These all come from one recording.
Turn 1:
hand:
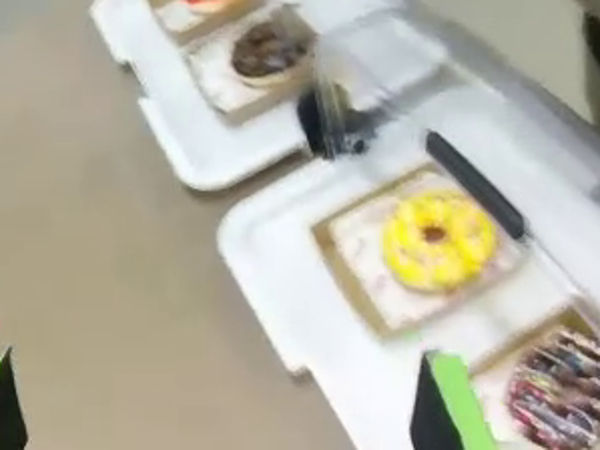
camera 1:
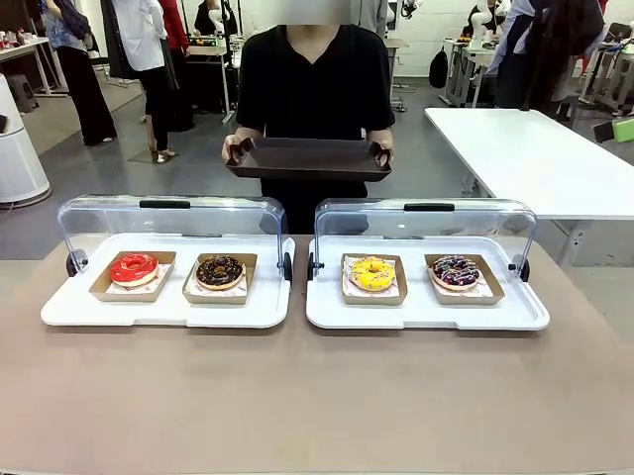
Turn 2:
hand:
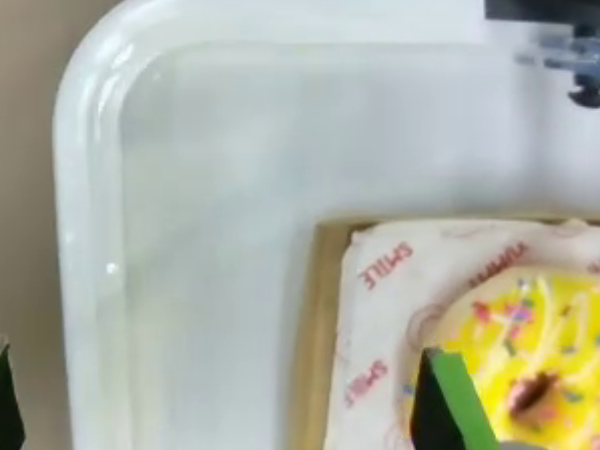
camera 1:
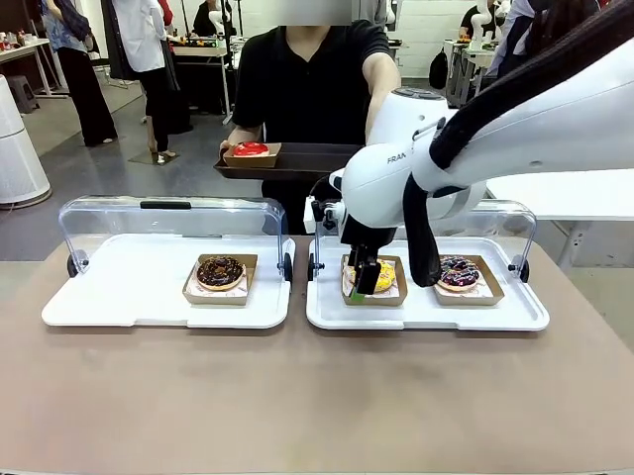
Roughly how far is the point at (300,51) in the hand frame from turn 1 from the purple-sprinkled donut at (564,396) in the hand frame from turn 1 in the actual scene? Around 47.4 cm, point to point.
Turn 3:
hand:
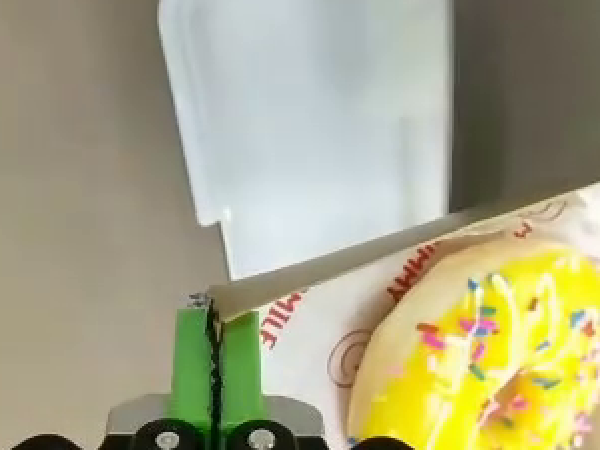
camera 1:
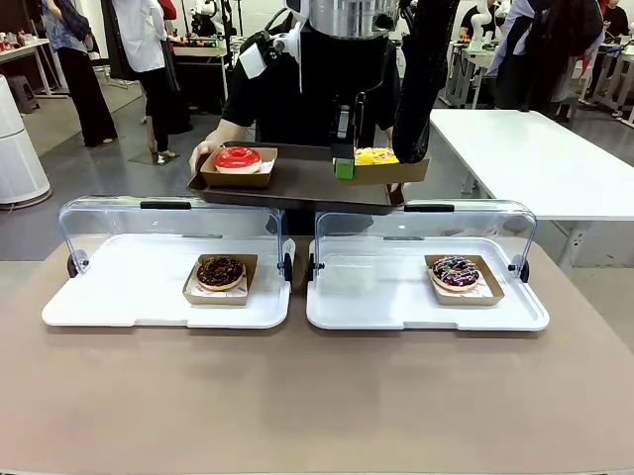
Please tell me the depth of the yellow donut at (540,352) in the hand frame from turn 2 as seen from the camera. Maybe 23.0 cm.
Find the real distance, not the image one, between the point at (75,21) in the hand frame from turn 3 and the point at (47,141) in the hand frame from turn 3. approx 8.3 cm
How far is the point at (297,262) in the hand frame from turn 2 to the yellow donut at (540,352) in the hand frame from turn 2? 8.6 cm
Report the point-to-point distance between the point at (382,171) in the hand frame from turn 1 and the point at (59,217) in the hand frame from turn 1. Roughly 34.7 cm in a straight line.
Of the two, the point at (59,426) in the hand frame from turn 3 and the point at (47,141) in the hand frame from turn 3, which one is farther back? Looks like the point at (59,426) in the hand frame from turn 3.
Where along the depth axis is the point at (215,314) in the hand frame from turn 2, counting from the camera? Its depth is about 23.9 cm.
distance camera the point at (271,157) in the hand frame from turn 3 49.9 cm, roughly.
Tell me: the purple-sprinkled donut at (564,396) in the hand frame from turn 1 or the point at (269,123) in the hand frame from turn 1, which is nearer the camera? Closer: the purple-sprinkled donut at (564,396) in the hand frame from turn 1
